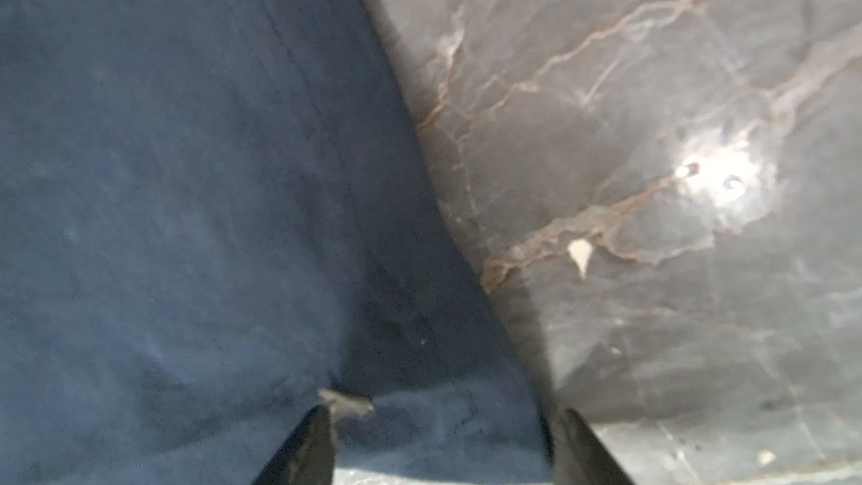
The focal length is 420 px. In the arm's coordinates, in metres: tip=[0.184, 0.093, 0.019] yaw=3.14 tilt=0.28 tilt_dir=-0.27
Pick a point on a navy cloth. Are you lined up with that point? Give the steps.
Navy cloth: at (128, 136)
Going straight down, the gripper lands at: (456, 384)
Gap right in the picture ≈ -0.068 m
Gap up in the picture ≈ 0.058 m
Picture right, in the arm's axes = (cos(yaw), sin(yaw)) = (cos(3.14), sin(3.14)) = (-1.000, 0.002)
Picture up, in the arm's axes = (-sin(yaw), cos(yaw)) = (-0.002, -1.000)
Move = gap right × picture right + gap up × picture up = -0.068 × (-1.000, 0.002) + 0.058 × (-0.002, -1.000) = (0.068, -0.058) m
New position = tip + move = (0.184, 0.093) + (0.068, -0.058) = (0.252, 0.035) m
Distance to move = √(0.068² + (-0.058)²) = 0.089 m
Lined up (within 0.02 m)? 0.089 ≥ 0.02, so no
